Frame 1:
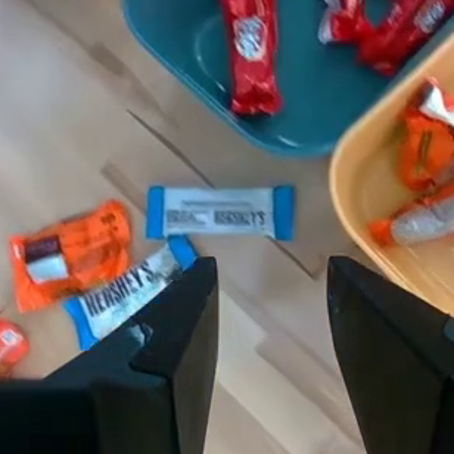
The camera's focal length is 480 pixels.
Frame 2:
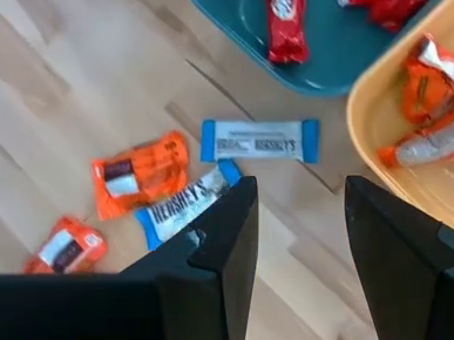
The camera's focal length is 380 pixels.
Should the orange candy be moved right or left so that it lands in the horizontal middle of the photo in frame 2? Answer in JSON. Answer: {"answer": "right"}
